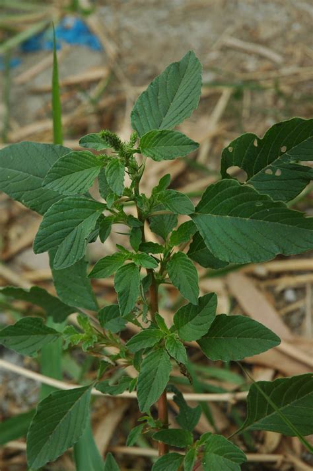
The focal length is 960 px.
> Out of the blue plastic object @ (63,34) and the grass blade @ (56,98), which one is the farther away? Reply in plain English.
The blue plastic object is more distant.
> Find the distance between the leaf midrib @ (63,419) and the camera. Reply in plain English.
The leaf midrib @ (63,419) sits about 0.727 m away.
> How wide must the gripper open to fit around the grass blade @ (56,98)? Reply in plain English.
0.007 m
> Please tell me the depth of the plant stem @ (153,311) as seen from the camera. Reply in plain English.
The plant stem @ (153,311) sits about 0.723 m away.
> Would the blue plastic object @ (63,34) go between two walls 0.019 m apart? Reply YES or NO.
NO
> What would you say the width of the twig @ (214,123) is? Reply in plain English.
The twig @ (214,123): about 0.011 m.
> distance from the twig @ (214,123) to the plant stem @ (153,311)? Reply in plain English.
0.555 m or so.
